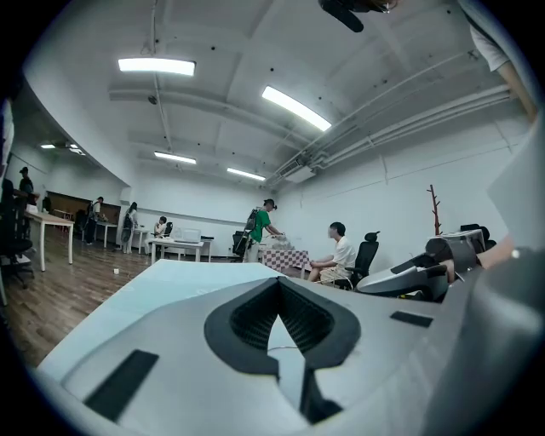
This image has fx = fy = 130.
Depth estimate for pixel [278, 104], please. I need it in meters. 1.547 meters
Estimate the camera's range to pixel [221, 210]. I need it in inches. 168.1 inches
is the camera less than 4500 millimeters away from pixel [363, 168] yes
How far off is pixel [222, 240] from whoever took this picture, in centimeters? 421.2 centimeters
